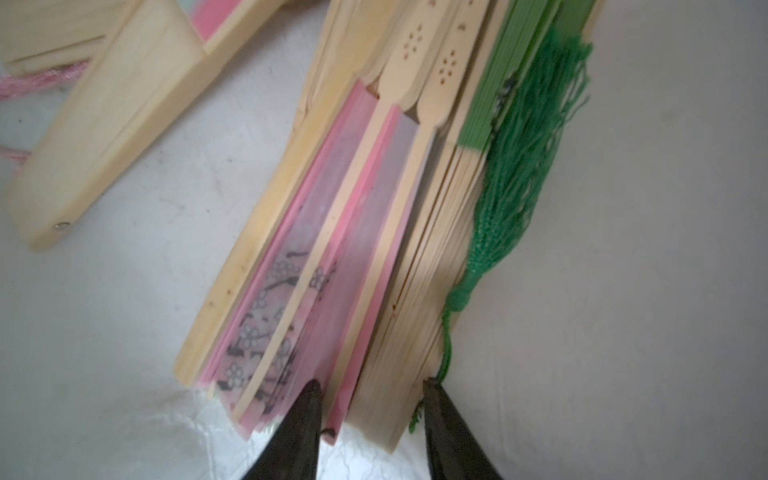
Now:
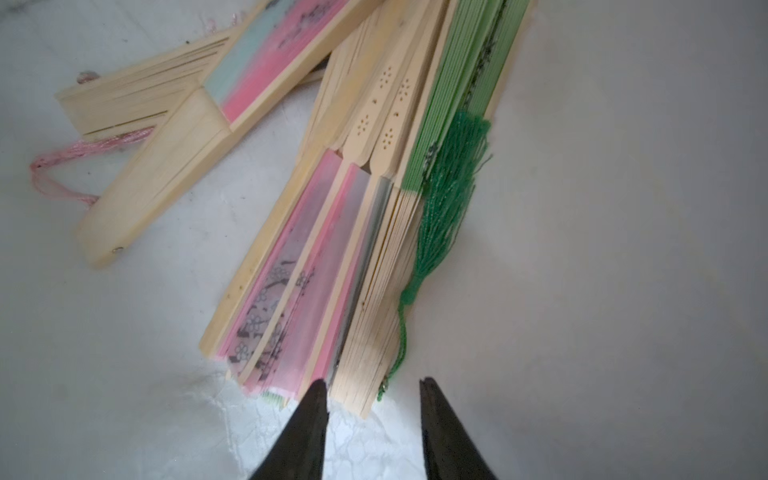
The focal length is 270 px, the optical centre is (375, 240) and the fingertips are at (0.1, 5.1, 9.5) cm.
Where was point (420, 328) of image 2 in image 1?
[471, 340]
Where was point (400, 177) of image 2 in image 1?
[457, 127]
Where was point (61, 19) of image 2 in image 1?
out of view
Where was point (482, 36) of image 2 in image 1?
out of view
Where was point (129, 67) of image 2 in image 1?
out of view
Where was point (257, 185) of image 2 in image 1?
[249, 143]
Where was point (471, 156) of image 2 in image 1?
[562, 95]
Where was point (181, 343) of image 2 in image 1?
[151, 349]
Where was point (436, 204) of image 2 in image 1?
[508, 168]
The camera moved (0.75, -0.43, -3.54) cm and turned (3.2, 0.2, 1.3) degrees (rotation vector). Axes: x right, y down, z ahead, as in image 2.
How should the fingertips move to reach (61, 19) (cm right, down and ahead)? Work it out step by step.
Match in image 1: out of view, so can't triangulate
Depth ~ 15.7 cm
Right of the camera ~ -18.4 cm
Down from the camera ~ -12.1 cm
From the fingertips = (right, down, depth) - fingertips = (-18.4, -12.1, 15.7) - (0.1, 5.1, 9.5) = (-18.5, -17.2, 6.2) cm
Would the fingertips close on that exact spot? no
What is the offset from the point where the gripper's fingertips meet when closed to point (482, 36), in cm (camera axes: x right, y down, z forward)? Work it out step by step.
Match in image 1: out of view, so can't triangulate
Depth ~ 11.1 cm
Right of the camera ~ 4.4 cm
Down from the camera ~ -7.9 cm
From the fingertips = (right, down, depth) - fingertips = (4.4, -7.9, 11.1) - (0.1, 5.1, 9.5) = (4.3, -13.0, 1.6) cm
Would the fingertips close on that exact spot? no
